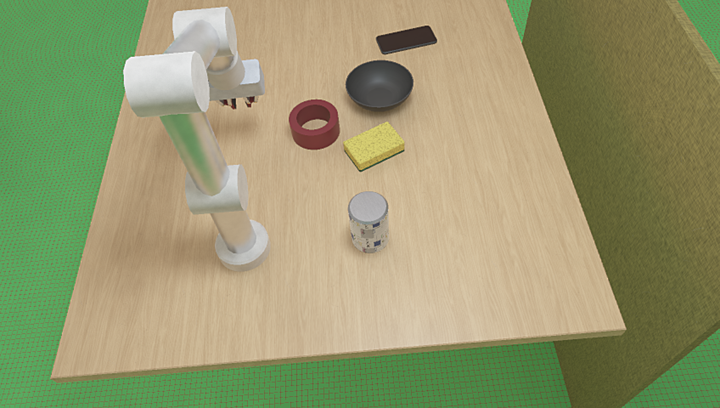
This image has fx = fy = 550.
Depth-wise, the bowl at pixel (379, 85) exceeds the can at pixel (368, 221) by 0.3 meters.
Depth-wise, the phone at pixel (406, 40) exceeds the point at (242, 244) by 0.4 meters.
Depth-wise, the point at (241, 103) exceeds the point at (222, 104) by 0.2 meters.
